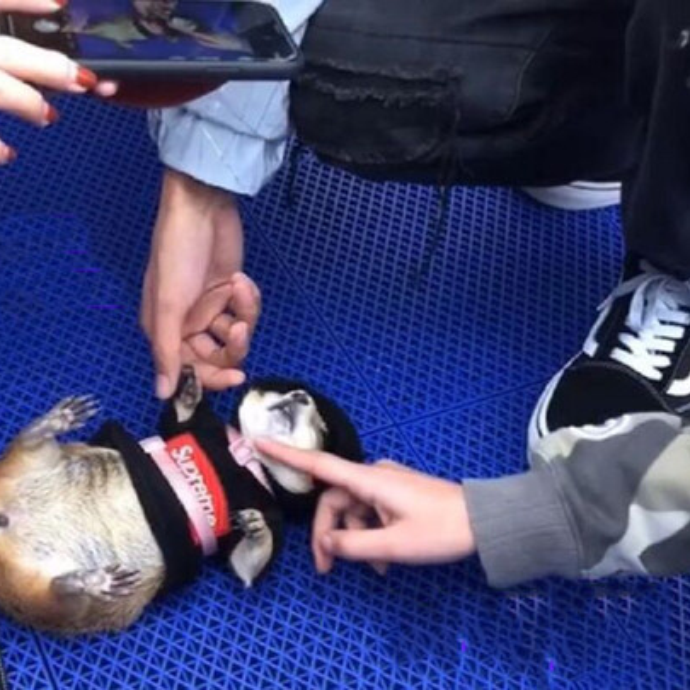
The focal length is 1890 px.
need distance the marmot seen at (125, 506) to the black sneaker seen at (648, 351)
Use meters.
0.46m.
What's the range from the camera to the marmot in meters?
1.37m.
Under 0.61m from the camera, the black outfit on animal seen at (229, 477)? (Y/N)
N.
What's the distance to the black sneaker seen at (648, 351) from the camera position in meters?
1.53m.
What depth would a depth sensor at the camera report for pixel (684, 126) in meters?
1.39m.
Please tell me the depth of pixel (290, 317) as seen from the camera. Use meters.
1.59m.
